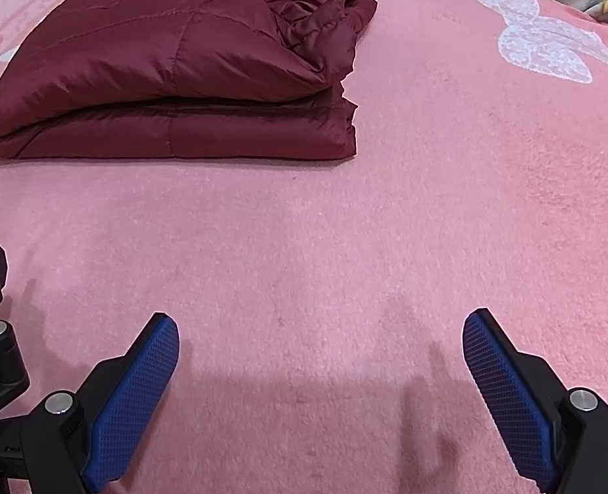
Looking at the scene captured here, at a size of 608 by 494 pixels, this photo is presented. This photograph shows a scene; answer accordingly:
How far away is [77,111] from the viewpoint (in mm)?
200

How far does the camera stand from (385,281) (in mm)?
165

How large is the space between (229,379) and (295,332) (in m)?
0.030

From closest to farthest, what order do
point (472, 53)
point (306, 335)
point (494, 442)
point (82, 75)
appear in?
point (494, 442)
point (306, 335)
point (82, 75)
point (472, 53)

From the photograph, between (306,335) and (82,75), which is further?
(82,75)

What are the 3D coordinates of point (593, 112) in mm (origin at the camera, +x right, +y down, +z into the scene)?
(250, -111, 272)

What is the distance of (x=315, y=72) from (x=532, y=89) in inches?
8.94

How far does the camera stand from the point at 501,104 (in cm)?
26.8

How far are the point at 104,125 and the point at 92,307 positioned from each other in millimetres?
106

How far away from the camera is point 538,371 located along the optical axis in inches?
3.17

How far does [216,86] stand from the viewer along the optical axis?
0.183 m

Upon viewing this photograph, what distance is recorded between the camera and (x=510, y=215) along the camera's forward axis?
0.189 meters

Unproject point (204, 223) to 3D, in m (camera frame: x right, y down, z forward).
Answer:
(-0.046, -0.010, 0.185)

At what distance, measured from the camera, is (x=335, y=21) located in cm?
18.6

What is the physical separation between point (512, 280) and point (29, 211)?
0.248 m

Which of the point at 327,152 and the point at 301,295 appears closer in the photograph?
the point at 301,295

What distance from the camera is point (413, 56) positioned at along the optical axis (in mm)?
311

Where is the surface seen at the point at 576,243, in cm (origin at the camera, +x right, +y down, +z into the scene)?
(13.9, 0.1, 17.6)

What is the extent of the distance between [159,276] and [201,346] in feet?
0.128

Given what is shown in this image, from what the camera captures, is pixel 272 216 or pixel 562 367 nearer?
pixel 562 367

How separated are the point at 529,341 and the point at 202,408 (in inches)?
4.96

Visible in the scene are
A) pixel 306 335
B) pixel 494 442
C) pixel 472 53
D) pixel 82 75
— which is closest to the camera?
pixel 494 442

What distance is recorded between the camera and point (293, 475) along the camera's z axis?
0.377 ft
